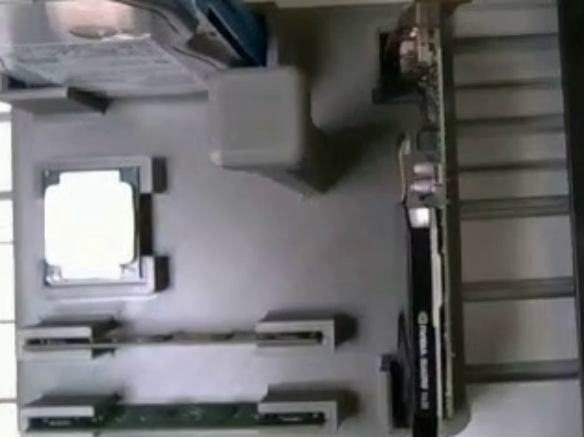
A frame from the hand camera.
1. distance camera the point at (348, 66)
Roughly 13.9 inches.
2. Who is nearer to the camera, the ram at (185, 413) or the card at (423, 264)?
Looks like the card.
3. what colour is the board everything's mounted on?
The board is grey.
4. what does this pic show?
It shows computer components, including a processor and memory sticks, held in slots on a grey fixture.
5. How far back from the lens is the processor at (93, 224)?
I'd estimate 13.9 inches.
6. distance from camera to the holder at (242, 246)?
14.0 inches or so.
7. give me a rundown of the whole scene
A grey fixture board holds computer parts seen from above. There's a processor in a holder on the left, two memory sticks in slots below it, and a circuit card standing on edge at the right. A metal drive-like part sits at the top left, next to a plain grey block that sticks up from the board.
